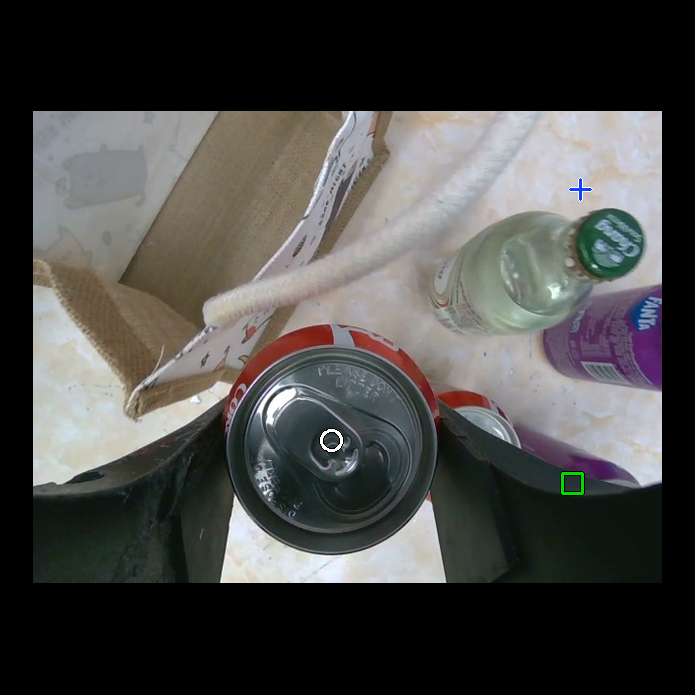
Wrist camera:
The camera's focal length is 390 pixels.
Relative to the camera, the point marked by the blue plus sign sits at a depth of 314 mm.
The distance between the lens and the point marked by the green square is 69 mm.
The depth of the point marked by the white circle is 102 mm.
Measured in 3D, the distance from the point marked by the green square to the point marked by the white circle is 56 mm.
